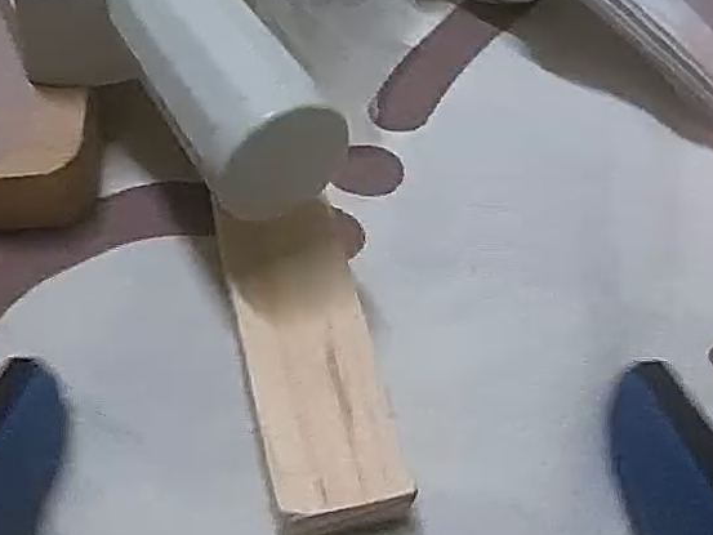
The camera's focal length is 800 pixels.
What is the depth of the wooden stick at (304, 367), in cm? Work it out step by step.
Real size ≈ 1.7 cm
Edge pixels: (249, 379), (374, 353)
Apparent size = √((374 - 249)² + (379 - 353)²) = 128 px
Distance = focal length × real size / apparent size = 800 × 1.7 / 128 = 10.6 cm
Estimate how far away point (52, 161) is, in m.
0.123
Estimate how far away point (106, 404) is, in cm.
10.7
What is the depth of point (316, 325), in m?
0.108
